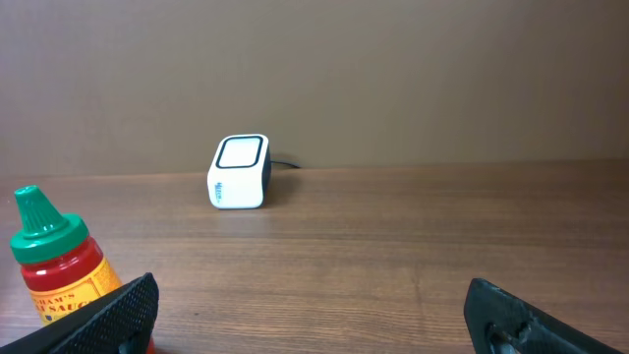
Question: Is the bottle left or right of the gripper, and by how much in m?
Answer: Close to 0.157m to the left.

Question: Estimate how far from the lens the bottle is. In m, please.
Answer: About 0.203m from the camera.

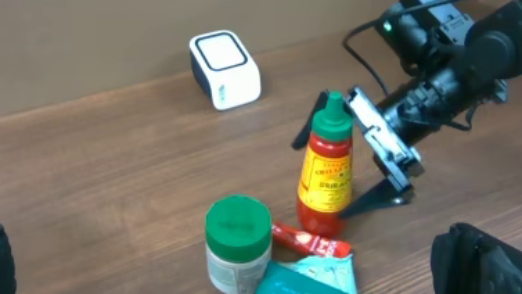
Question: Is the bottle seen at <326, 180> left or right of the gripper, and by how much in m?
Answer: Close to 0.102m to the right.

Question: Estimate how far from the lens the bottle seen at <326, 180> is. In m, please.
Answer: About 0.477m from the camera.

